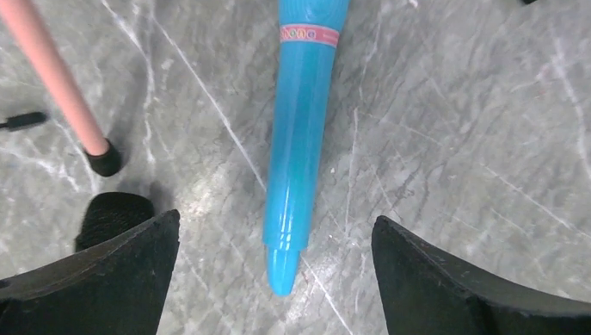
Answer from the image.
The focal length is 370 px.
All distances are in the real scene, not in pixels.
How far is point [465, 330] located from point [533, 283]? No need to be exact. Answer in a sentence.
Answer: Point [465, 330] and point [533, 283] sit about 27 cm from each other.
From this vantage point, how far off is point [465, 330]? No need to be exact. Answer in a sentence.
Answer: Along the camera's viewing axis, point [465, 330] is 7 cm out.
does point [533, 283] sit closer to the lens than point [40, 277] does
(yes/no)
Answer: No
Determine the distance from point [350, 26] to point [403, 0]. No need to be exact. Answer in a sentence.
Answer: The distance from point [350, 26] to point [403, 0] is 4 cm.
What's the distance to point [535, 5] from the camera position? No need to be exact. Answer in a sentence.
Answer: Measured from the camera, point [535, 5] is 27 cm away.
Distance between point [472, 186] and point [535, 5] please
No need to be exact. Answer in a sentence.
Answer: distance from point [472, 186] to point [535, 5] is roughly 13 cm
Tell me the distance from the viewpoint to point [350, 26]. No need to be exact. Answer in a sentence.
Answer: From the lens, point [350, 26] is about 26 cm away.
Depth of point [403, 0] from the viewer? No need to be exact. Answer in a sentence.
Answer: The estimated depth of point [403, 0] from the camera is 26 cm.
